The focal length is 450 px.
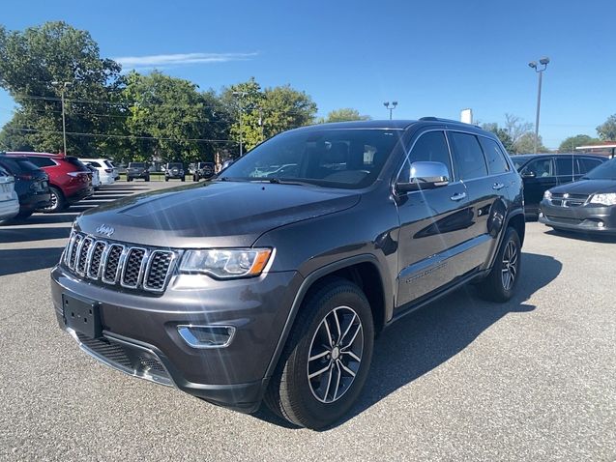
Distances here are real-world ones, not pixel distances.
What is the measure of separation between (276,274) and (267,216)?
1.16ft

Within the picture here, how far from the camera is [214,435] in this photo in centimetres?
254

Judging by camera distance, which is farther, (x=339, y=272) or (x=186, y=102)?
(x=186, y=102)

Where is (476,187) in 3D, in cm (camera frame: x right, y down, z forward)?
(159, -41, 429)

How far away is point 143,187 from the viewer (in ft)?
95.6

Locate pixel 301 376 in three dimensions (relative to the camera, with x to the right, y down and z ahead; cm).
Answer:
(-4, 77, 238)

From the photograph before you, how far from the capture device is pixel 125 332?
2280mm

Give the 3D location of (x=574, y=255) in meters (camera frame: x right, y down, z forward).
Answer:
(4.53, 0.42, 7.69)

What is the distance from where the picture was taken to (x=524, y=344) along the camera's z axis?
12.6 ft

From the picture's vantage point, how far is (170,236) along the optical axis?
2.23 metres

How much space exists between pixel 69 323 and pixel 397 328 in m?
2.74

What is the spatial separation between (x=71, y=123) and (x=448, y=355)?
53.3m

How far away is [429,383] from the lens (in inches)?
124

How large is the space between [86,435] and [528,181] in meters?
11.6

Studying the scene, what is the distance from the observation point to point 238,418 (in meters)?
2.72

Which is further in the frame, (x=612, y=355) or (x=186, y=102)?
(x=186, y=102)

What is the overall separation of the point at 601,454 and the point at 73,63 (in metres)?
59.2

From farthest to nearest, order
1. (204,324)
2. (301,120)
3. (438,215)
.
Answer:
(301,120) → (438,215) → (204,324)

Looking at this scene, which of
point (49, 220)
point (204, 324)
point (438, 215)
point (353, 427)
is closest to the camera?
point (204, 324)

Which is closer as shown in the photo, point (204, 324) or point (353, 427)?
point (204, 324)

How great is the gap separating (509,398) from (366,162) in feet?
6.13

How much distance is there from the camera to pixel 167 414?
273cm

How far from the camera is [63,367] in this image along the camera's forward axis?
3.30 metres
